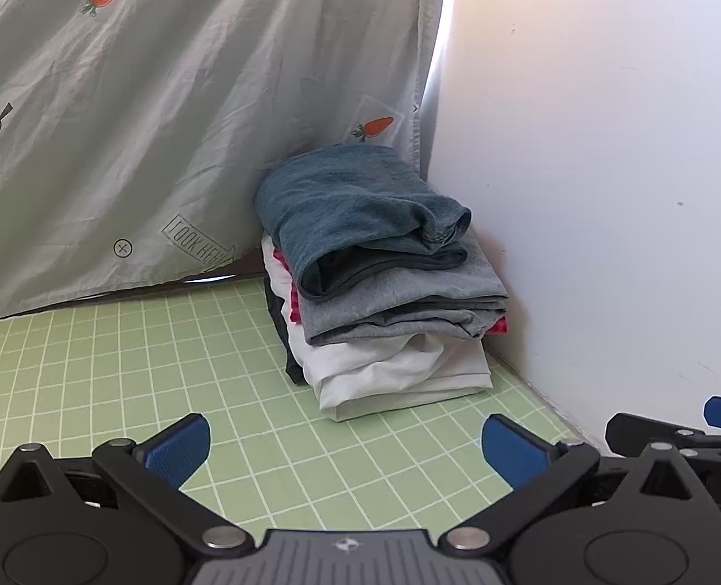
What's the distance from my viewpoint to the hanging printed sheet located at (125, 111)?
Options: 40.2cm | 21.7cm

40.2cm

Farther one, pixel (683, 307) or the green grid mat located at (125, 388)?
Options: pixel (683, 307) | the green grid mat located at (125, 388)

the green grid mat located at (125, 388)

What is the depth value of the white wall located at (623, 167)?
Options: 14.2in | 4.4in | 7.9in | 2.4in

14.2in

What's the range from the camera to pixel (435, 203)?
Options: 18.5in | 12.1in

18.5in

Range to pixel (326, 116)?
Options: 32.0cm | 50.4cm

50.4cm

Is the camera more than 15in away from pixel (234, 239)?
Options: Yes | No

Yes

